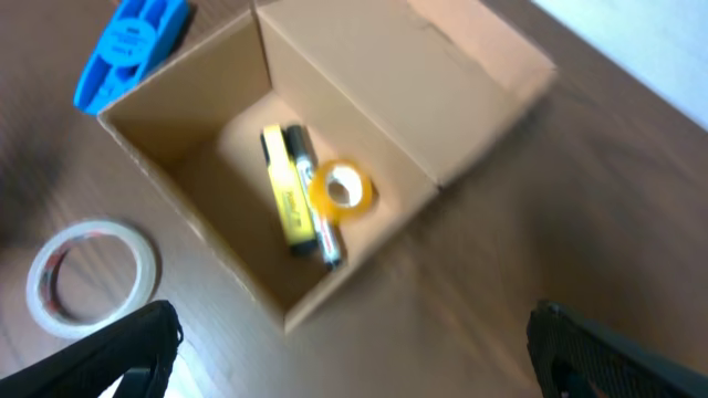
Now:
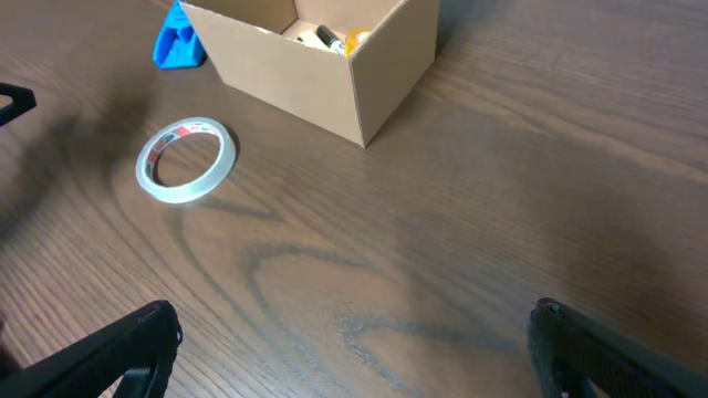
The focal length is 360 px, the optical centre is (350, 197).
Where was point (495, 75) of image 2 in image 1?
[462, 262]
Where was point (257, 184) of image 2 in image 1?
hidden
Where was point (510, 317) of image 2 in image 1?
out of view
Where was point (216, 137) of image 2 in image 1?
[130, 251]
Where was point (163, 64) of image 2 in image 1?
[87, 108]
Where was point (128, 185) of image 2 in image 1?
[18, 293]
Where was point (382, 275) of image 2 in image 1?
out of view
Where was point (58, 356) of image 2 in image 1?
on the gripper
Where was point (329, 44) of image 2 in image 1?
[295, 160]
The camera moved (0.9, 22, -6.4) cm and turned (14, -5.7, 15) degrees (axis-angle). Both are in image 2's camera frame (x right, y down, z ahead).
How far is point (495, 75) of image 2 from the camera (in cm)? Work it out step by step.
In image 1: (462, 262)
Lens distortion: small
Without the rotation = (462, 262) rotated by (-14, 5.7, -15) degrees = (539, 322)
Parallax in y = 322 - 75 = 247 px
Pixels from centre = 322 - 197 = 125 px
Depth = (focal length · move down - pixels from centre · move ahead) / parallax = (360 · 22 - 125 · (-6.4)) / 247 = (7920 - (-800)) / 247 = 8720 / 247 = 35.3 cm
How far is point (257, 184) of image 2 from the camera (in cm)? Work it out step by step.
In image 1: hidden, so can't triangulate
Depth by eye ≈ 32.3 cm
